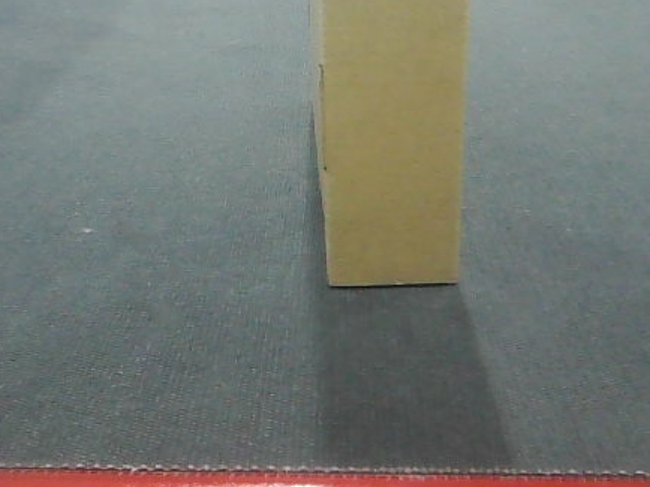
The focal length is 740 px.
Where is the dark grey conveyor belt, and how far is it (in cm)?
(80, 213), 38.9 cm
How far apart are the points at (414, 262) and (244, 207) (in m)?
0.119
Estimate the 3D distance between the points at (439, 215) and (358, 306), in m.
0.051
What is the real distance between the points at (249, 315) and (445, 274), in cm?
8.3
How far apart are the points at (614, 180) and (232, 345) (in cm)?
23.9
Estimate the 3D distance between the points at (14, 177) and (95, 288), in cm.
14.0
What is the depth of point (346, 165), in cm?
28.7
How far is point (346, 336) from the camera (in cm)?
28.8
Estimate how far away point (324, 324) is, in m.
0.296
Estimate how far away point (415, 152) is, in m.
0.284
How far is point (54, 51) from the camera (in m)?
0.662
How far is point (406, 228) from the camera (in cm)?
29.6
